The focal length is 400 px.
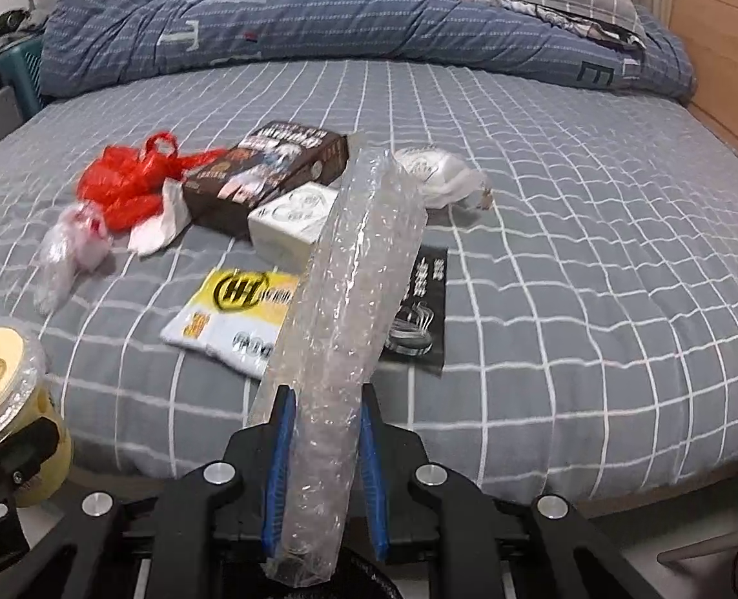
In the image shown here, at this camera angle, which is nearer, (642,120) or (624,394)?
(624,394)

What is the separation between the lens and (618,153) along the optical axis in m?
0.517

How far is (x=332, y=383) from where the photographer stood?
0.118 m

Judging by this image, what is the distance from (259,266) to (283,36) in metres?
0.794

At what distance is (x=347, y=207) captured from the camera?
0.466ft

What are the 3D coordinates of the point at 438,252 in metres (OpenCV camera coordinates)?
(0.057, -0.038, 0.318)

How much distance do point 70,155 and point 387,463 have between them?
2.365 ft

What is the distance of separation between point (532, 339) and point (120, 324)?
0.980 feet

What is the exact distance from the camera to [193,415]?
0.223 metres

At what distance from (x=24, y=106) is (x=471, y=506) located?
4.592ft

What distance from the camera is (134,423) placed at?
0.723 ft

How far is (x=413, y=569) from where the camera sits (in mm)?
559

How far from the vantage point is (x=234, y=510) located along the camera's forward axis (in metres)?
0.066

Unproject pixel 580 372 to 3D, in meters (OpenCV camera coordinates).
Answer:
(0.148, 0.049, 0.245)

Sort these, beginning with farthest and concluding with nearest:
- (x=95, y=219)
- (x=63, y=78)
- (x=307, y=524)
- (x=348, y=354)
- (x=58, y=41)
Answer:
(x=63, y=78), (x=58, y=41), (x=95, y=219), (x=348, y=354), (x=307, y=524)

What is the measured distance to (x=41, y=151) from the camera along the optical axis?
54.7 centimetres

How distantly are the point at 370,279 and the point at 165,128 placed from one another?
0.608 meters

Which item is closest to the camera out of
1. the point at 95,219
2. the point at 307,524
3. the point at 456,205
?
the point at 307,524

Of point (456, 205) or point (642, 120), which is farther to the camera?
point (642, 120)

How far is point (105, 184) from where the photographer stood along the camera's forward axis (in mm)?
312

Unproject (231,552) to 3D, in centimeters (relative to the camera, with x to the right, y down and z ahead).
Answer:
(-2.4, 4.7, 6.0)

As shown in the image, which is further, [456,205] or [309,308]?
[456,205]

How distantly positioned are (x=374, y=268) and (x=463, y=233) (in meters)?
0.231
